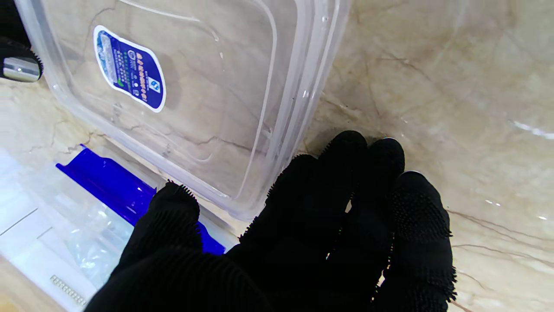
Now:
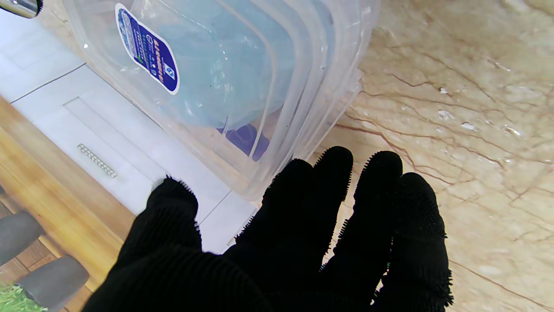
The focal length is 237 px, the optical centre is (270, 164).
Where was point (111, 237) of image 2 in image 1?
out of view
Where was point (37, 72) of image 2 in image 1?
[14, 208]
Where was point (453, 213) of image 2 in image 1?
out of view
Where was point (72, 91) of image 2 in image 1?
[46, 223]
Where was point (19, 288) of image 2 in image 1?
out of view
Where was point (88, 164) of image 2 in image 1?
[59, 296]
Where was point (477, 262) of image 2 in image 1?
out of view
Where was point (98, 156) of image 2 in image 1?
[68, 287]
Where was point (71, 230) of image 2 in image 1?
out of view
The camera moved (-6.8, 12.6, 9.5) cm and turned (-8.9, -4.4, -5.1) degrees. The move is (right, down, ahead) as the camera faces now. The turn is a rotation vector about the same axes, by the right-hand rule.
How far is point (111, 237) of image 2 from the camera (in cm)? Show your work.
Same point in image 1: out of view, so can't triangulate
Depth ≈ 30.4 cm
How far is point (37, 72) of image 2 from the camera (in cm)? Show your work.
Same point in image 1: (14, 208)
Lens distortion: too large to triangulate
Depth ≈ 39.3 cm
